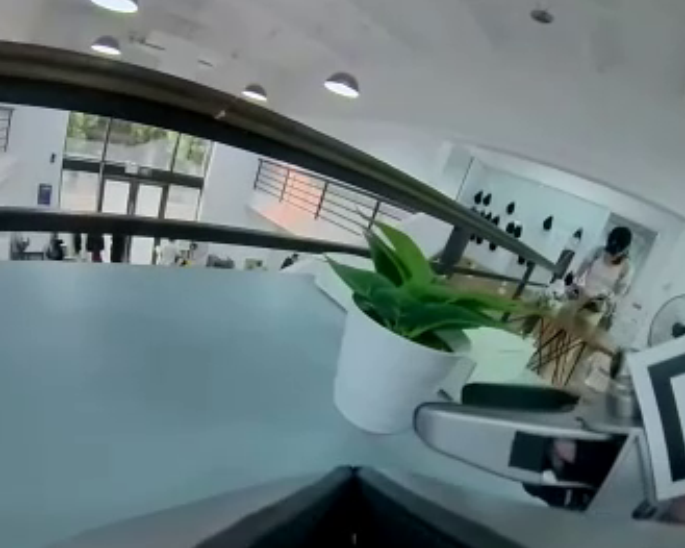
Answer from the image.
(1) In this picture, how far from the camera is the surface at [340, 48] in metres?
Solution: 4.86 m
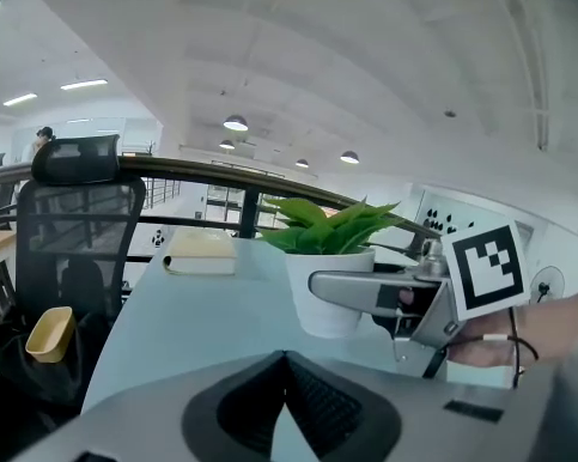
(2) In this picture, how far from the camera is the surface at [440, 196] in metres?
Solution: 4.72 m
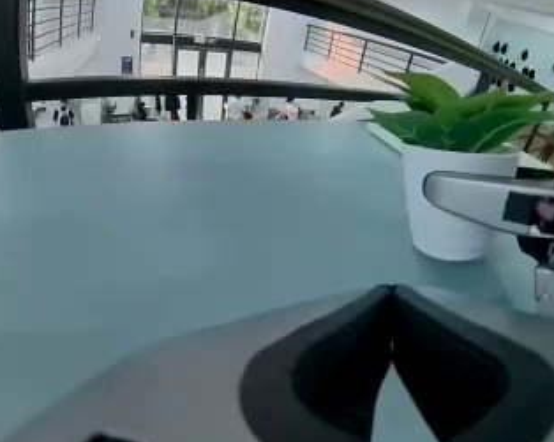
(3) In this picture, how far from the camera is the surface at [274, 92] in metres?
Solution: 0.53 m
